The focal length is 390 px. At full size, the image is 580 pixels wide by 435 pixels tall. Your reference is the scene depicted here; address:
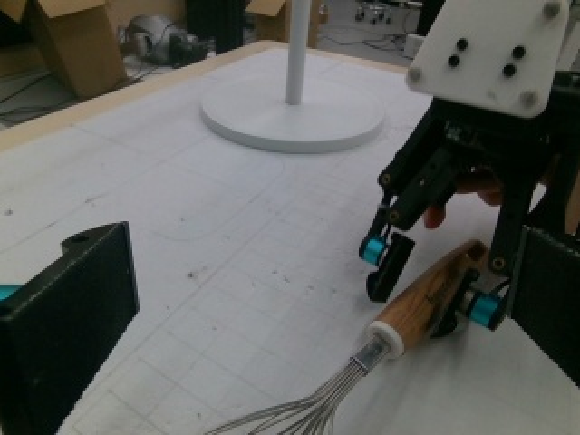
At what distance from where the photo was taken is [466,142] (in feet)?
0.672

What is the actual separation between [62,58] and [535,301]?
85.74 inches

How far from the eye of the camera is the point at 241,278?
0.247m

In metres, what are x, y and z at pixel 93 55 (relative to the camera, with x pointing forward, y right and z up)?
(1.878, -0.954, 0.786)

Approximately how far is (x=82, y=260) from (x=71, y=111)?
430 mm

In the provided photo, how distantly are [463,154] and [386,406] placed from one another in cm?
13.4

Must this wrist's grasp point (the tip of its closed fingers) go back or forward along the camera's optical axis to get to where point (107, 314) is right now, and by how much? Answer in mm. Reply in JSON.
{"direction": "back", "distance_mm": 33}

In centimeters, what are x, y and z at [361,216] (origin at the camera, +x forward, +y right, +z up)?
(30.6, 5.5, 0.1)

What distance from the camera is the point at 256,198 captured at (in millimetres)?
316

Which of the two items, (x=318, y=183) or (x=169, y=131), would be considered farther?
(x=169, y=131)

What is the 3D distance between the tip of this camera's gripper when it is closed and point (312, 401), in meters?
0.107

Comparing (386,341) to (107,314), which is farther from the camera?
(386,341)

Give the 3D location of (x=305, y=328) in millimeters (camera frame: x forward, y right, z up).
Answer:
(220, 8, -62)

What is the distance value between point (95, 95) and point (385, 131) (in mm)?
1979

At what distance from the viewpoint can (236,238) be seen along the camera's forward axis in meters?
0.277

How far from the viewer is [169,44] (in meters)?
2.254

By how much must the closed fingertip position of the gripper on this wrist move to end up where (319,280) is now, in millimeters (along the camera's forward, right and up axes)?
(136, 11, -32)

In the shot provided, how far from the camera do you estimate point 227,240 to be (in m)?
0.274

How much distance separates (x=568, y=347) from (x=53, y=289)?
0.096 metres

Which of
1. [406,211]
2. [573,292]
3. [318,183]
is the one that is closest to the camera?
[573,292]

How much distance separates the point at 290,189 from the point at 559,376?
0.706 feet

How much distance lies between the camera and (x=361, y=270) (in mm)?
259

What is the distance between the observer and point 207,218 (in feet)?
0.959

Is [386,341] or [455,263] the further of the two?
[455,263]

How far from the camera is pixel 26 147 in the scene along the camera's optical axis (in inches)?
14.18

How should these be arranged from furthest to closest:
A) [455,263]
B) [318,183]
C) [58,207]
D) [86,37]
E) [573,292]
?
[86,37], [318,183], [58,207], [455,263], [573,292]

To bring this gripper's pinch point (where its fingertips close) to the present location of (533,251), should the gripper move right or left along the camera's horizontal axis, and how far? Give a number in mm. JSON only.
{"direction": "right", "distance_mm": 47}
